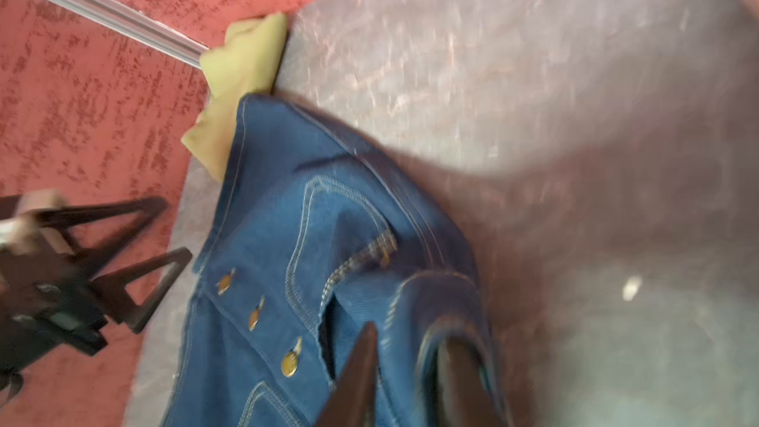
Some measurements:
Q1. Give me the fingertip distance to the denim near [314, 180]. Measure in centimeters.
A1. 19.1 centimetres

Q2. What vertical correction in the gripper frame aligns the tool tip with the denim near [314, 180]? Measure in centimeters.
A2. down 3.6 centimetres

